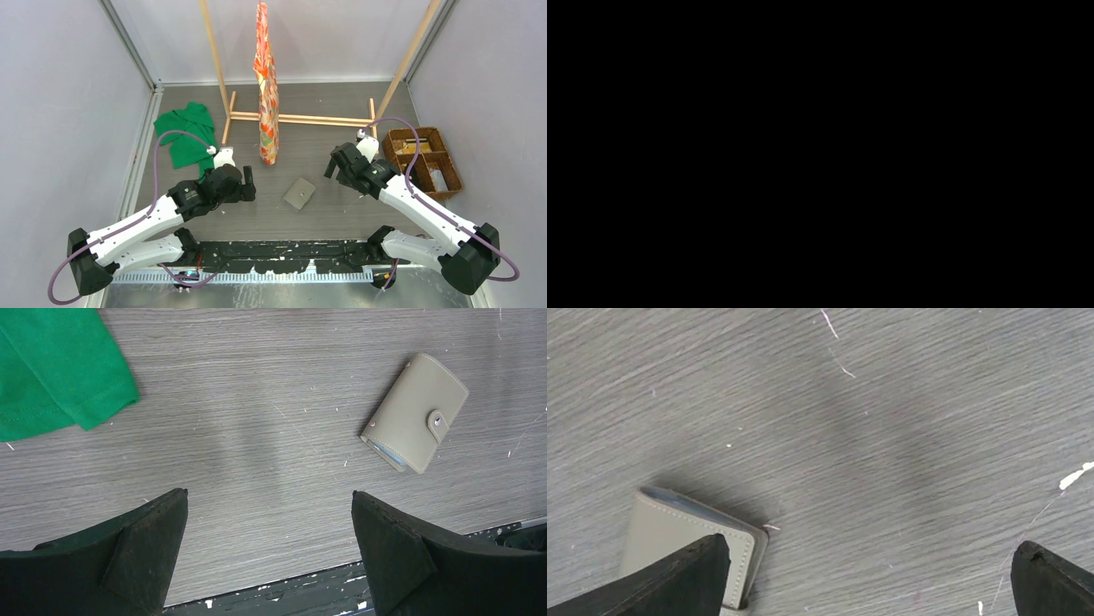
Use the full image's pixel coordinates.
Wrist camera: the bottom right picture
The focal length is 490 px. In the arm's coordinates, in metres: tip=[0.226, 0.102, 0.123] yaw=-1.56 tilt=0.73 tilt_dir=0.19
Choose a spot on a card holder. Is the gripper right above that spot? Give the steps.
Card holder: pixel (676, 533)
Going straight down, the gripper lands at: (905, 493)
Error right in the image ≈ -0.117 m
Error up in the image ≈ -0.018 m
Image right, in the arm's axes = (cos(yaw), sin(yaw)) = (cos(-1.56), sin(-1.56)) = (0.011, -1.000)
Image up, in the arm's axes = (-sin(yaw), cos(yaw)) = (1.000, 0.011)
Move = error right × image right + error up × image up = -0.117 × (0.011, -1.000) + (-0.018) × (1.000, 0.011) = (-0.019, 0.117) m
New position = tip + move = (0.226, 0.102) + (-0.019, 0.117) = (0.207, 0.219) m
Distance to move = √((-0.019)² + 0.117²) = 0.119 m
Lined up (within 0.02 m)? 0.119 ≥ 0.02, so no
